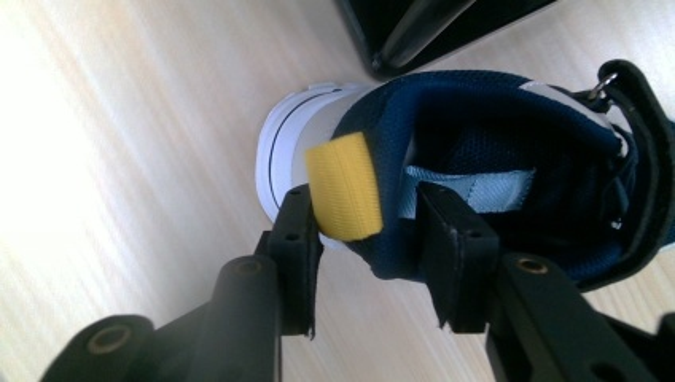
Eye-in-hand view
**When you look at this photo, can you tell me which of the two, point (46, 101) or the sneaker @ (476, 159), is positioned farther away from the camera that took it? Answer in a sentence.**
Point (46, 101) is farther.

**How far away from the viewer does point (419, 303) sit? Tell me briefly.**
Maybe 193 millimetres.

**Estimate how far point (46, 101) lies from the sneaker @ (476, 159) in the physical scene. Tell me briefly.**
193 millimetres

